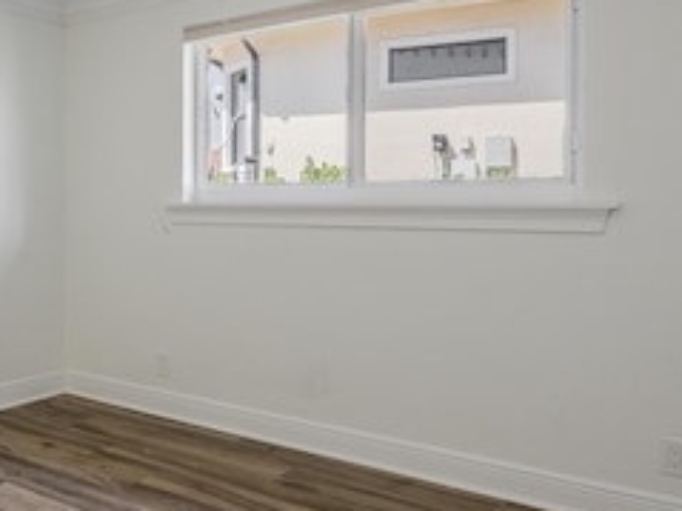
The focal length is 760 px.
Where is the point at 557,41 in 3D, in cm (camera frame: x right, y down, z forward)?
(78, -84, 326)

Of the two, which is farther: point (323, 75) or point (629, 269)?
point (323, 75)

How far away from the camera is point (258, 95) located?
3914 millimetres

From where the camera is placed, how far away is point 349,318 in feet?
11.7

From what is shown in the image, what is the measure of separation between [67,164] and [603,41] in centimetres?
280

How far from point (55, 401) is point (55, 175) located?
4.32 feet

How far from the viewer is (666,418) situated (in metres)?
3.06

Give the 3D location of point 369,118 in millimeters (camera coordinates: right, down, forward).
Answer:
(92, -631, 3604)

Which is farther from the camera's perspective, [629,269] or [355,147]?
[355,147]

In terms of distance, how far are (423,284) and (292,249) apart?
0.63m

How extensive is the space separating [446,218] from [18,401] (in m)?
2.50

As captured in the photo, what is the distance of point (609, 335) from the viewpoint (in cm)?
311

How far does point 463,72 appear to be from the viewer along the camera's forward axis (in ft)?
11.2

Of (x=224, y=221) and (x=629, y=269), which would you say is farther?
(x=224, y=221)

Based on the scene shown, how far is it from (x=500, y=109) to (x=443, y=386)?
115cm

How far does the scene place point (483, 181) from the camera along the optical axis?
3365 mm

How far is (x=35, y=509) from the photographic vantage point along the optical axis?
106 inches

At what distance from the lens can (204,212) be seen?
386 cm

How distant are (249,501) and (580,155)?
1.78m

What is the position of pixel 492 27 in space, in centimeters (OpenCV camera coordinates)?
(57, -95, 336)

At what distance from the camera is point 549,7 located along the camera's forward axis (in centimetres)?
328
